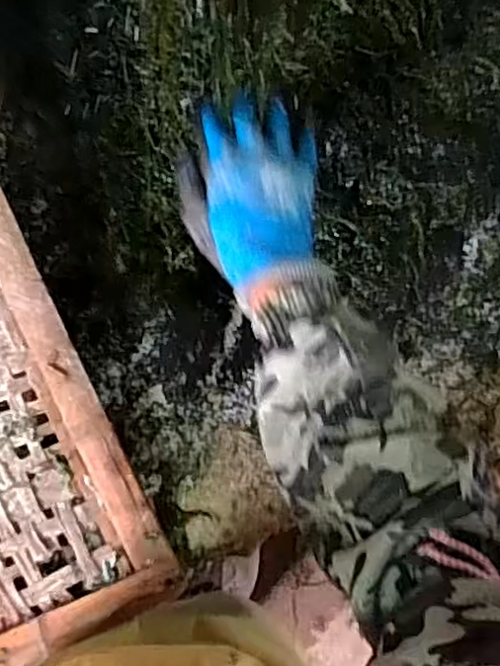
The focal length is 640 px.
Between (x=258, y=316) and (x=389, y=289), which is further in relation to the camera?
(x=389, y=289)

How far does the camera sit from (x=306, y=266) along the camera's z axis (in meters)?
0.44

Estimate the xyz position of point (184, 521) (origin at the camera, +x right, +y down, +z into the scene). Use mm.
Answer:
(-61, 174, 609)

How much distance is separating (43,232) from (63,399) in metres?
0.22

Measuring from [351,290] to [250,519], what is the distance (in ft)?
0.80

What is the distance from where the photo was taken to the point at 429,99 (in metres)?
0.63

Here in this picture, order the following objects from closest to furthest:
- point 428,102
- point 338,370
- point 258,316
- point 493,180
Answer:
1. point 338,370
2. point 258,316
3. point 428,102
4. point 493,180

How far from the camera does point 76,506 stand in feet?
1.87

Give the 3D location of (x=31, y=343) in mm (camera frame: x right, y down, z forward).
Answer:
(-189, 8, 553)

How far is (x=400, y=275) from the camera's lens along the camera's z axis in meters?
0.66

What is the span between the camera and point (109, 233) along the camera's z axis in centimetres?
68.4

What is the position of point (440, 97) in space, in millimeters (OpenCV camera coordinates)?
(190, -236, 627)

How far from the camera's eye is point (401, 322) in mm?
663

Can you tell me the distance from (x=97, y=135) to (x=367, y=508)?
1.678ft

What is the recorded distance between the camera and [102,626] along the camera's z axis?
22.22 inches

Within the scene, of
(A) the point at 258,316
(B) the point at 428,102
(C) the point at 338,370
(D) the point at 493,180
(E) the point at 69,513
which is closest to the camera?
(C) the point at 338,370

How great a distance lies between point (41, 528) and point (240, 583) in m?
0.77

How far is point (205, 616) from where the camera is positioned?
2.212 feet

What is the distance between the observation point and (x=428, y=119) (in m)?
0.64

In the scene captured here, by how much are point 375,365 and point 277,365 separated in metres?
0.06

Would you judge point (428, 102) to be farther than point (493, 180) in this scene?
No

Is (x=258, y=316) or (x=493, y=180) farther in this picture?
(x=493, y=180)
